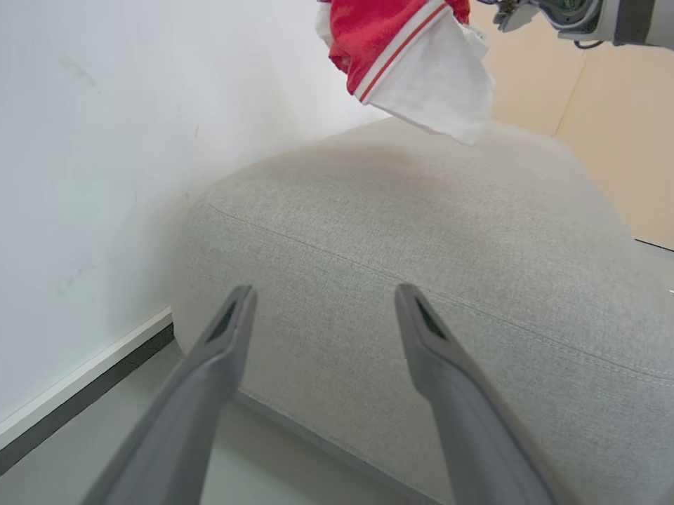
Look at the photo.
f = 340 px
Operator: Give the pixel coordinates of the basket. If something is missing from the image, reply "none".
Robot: none
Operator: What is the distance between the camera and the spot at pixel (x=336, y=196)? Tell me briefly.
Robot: About 15.0 inches from the camera.
